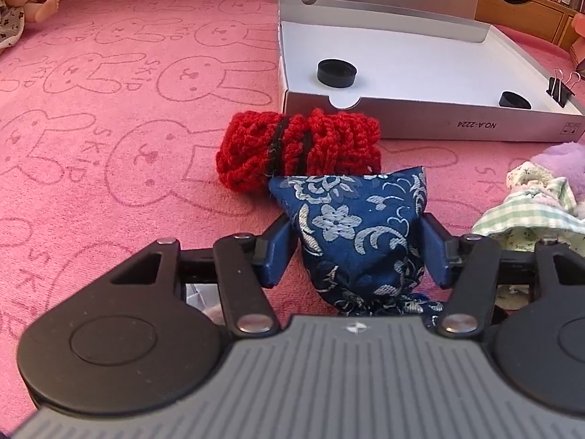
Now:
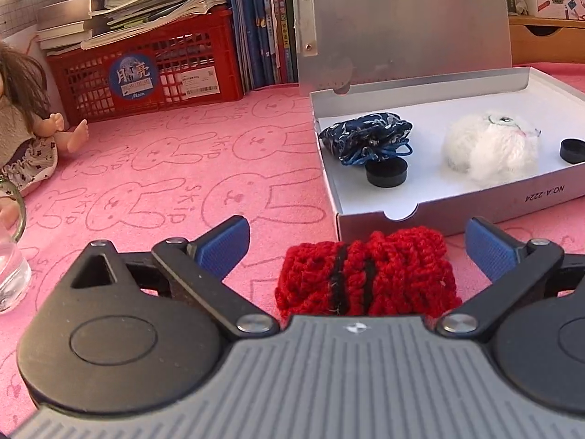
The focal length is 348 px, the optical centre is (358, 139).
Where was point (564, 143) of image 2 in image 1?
[505, 94]
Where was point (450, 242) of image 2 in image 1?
[383, 144]
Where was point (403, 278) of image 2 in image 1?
[336, 153]
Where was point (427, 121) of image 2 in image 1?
[383, 44]
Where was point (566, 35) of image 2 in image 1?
[534, 9]
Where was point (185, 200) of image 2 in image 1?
[143, 71]
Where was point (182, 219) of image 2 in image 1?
[137, 87]
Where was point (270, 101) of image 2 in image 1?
[238, 0]
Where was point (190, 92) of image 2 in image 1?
out of view
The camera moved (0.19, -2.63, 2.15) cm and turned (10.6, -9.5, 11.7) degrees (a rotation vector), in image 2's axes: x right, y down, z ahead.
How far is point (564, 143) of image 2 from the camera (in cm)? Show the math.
Match in image 1: (505, 94)
Lens distortion: too large to triangulate
Depth ≈ 28.7 cm
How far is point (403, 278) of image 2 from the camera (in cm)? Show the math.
Match in image 1: (336, 153)
Lens distortion: too large to triangulate
Depth ≈ 14.3 cm
